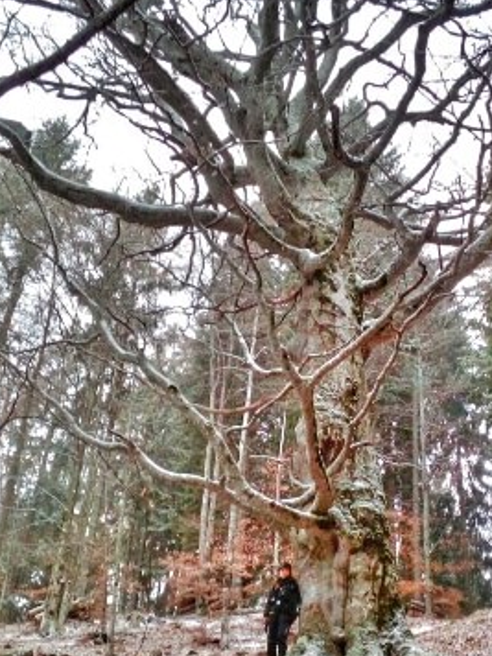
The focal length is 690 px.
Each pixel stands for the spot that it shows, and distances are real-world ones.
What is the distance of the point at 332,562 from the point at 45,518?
14.7 meters

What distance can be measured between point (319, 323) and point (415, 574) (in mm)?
12878

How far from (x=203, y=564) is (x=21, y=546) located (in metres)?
7.10

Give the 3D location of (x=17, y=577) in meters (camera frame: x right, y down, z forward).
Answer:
(-8.15, 9.00, 25.22)

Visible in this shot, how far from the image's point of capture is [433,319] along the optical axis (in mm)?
17743

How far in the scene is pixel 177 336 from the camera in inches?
453

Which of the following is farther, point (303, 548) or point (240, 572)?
point (240, 572)

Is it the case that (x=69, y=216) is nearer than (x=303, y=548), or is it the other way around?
(x=303, y=548)

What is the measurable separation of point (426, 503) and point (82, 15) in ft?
51.2

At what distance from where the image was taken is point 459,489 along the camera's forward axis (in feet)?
72.9

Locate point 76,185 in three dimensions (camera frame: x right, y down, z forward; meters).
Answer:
(-1.89, -1.59, 8.28)

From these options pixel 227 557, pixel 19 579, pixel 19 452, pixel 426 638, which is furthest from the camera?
pixel 19 579

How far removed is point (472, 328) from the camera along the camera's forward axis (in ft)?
71.2

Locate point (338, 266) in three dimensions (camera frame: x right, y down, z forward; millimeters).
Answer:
(1140, -746, 8523)

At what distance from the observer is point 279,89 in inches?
319

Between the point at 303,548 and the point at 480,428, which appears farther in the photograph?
the point at 480,428

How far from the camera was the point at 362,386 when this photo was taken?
838cm

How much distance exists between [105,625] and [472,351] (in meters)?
13.5

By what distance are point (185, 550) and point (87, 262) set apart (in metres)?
15.7

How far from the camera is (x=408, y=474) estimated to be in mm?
22587

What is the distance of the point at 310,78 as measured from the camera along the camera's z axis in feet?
19.6

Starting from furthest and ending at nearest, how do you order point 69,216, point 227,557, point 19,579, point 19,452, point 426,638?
point 19,579, point 19,452, point 227,557, point 426,638, point 69,216

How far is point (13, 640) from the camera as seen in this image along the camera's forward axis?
54.9ft
